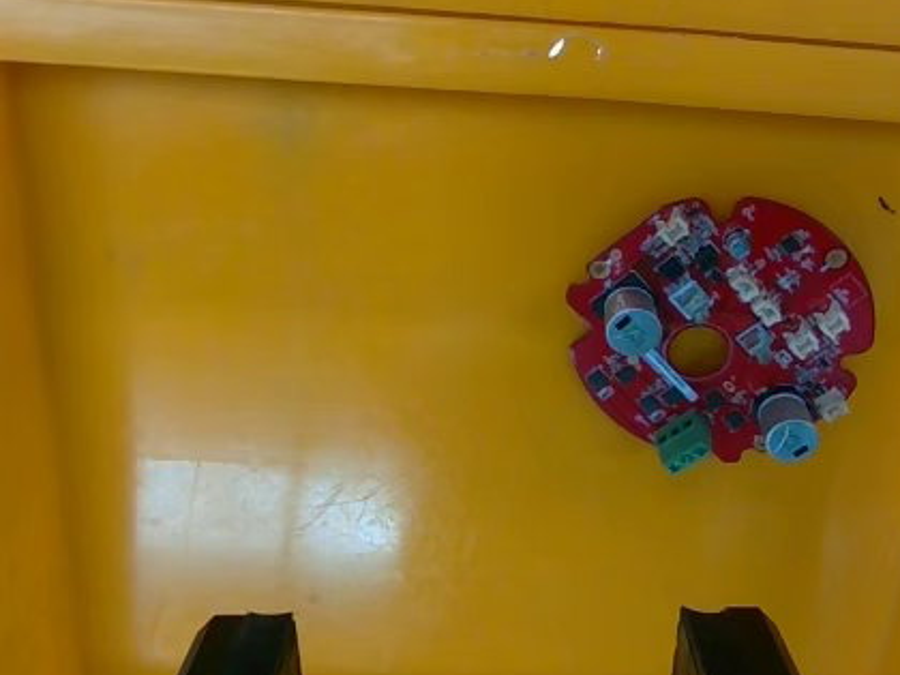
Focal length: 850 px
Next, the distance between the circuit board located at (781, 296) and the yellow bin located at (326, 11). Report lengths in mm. approximately 157 millimeters
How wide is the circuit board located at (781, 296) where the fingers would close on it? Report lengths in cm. approximately 9.1 centimeters
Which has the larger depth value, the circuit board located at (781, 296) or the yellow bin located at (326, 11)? the circuit board
